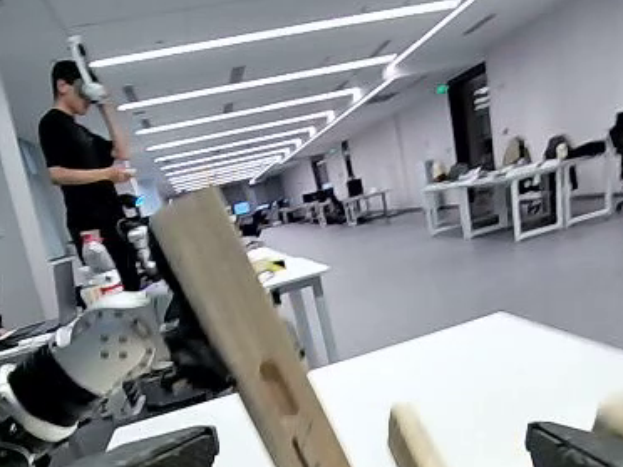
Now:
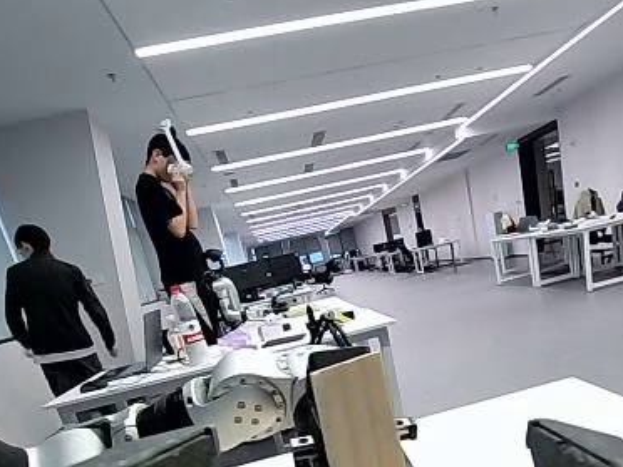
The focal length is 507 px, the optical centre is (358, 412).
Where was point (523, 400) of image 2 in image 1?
[454, 333]
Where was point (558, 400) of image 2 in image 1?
[486, 331]
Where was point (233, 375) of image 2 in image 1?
moved
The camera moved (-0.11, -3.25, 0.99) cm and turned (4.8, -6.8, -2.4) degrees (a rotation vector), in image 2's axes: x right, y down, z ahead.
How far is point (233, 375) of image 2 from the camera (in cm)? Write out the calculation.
Match in image 1: it moved, so can't triangulate
Estimated depth ≈ 36.4 cm
